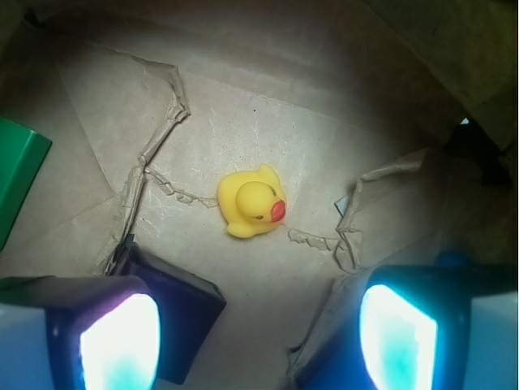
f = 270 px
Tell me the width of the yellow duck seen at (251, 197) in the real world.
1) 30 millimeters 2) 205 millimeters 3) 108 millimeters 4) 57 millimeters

1) 30 millimeters

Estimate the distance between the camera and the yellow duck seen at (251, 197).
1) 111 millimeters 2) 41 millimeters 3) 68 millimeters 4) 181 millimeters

1) 111 millimeters

